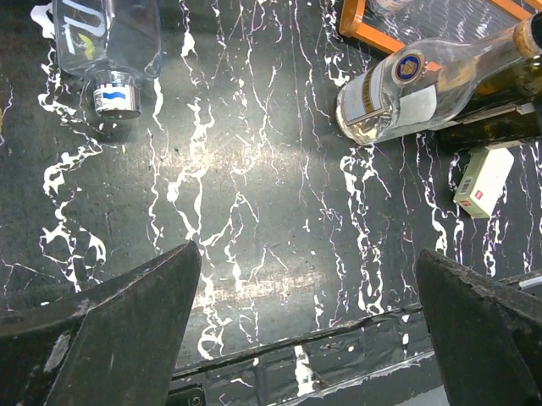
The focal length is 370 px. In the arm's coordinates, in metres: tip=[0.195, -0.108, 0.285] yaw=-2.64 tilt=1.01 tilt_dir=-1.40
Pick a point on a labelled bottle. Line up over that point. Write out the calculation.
Labelled bottle: pixel (109, 29)
Spot straight below the gripper: (190, 233)
Gap right in the picture ~ -0.080 m
Gap up in the picture ~ 0.154 m
Picture right, in the arm's axes = (cos(yaw), sin(yaw)) = (cos(-2.64), sin(-2.64)) = (-0.877, -0.481)
Picture up, in the arm's axes = (-sin(yaw), cos(yaw)) = (0.481, -0.877)
Move = gap right * picture right + gap up * picture up = -0.080 * (-0.877, -0.481) + 0.154 * (0.481, -0.877) = (0.144, -0.097) m
Target = tip + move = (0.195, -0.108) + (0.144, -0.097) = (0.339, -0.205) m
Length of the move = sqrt(0.144**2 + (-0.097)**2) = 0.174 m
Lined up already (within 0.02 m)? 0.174 >= 0.02, so no
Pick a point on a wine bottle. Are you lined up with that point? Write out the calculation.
Wine bottle: pixel (411, 93)
Spot straight below the gripper: (190, 233)
Gap right in the picture ~ 0.182 m
Gap up in the picture ~ 0.139 m
Picture right, in the arm's axes = (cos(yaw), sin(yaw)) = (cos(-2.64), sin(-2.64)) = (-0.877, -0.481)
Picture up, in the arm's axes = (-sin(yaw), cos(yaw)) = (0.481, -0.877)
Move = gap right * picture right + gap up * picture up = 0.182 * (-0.877, -0.481) + 0.139 * (0.481, -0.877) = (-0.093, -0.209) m
Target = tip + move = (0.195, -0.108) + (-0.093, -0.209) = (0.102, -0.317) m
Length of the move = sqrt((-0.093)**2 + (-0.209)**2) = 0.229 m
Lined up (within 0.02 m)? 0.229 >= 0.02, so no
